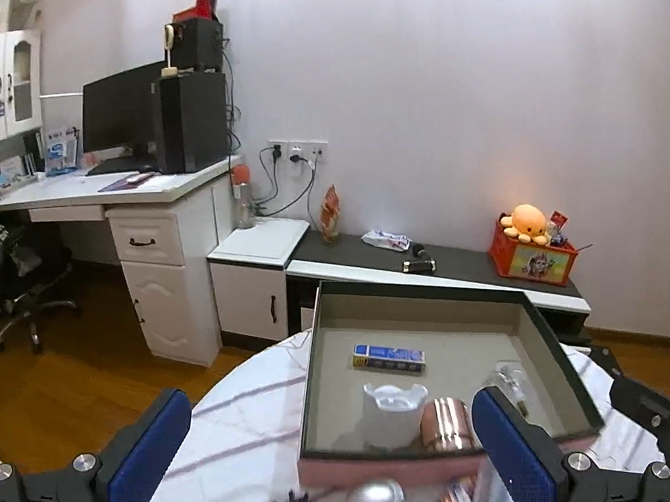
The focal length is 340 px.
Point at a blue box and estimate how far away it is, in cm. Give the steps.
Location: (389, 357)
Opposite edges: (352, 354), (425, 362)
Apparent size = sqrt((425 - 352)^2 + (362 - 354)^2) = 73 px
True size: about 8.1 cm
Distance from the camera = focal length * true size / apparent size = 340 * 8.1 / 73 = 37.7 cm
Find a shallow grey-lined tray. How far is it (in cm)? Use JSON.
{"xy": [566, 364], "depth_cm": 30.1}
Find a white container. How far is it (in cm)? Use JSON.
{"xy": [395, 414], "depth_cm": 26.0}
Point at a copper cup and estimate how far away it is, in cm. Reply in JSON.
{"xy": [447, 425], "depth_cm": 25.9}
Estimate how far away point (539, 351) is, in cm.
35.8
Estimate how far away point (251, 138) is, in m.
1.312
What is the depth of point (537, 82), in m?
0.971
